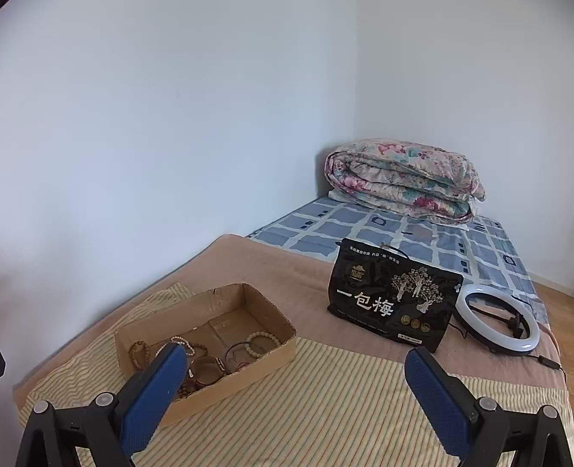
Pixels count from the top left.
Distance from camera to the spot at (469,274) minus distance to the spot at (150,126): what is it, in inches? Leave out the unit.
6.7
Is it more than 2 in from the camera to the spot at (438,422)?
yep
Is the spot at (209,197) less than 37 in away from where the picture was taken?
yep
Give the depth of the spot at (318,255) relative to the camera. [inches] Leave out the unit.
28.7
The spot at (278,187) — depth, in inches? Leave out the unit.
39.1
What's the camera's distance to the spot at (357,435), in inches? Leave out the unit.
10.2
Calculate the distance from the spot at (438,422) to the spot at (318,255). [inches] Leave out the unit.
26.3
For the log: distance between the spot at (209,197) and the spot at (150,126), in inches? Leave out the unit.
10.6
